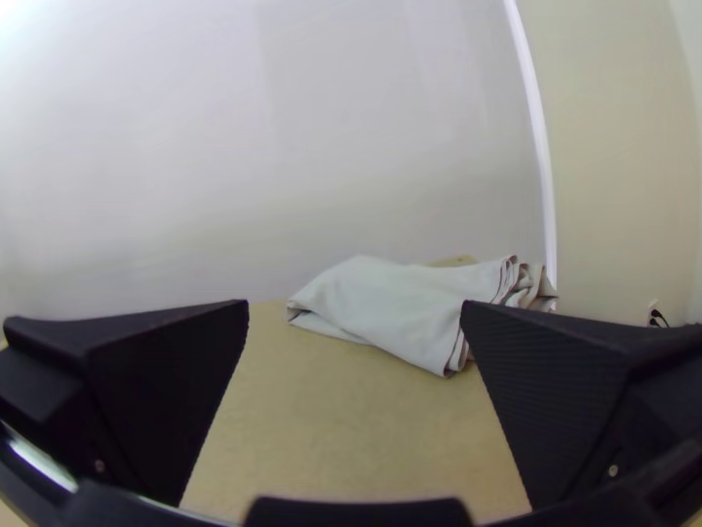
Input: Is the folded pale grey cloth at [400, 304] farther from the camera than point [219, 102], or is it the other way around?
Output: point [219, 102]
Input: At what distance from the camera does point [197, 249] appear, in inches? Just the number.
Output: 24.4
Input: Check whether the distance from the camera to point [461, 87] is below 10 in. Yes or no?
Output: No
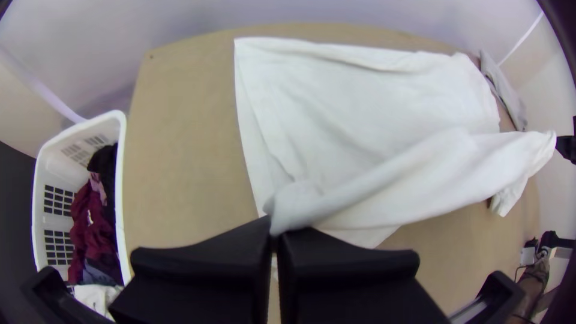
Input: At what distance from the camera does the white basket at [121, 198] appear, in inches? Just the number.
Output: 10.0
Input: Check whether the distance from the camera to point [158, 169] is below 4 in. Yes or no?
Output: No
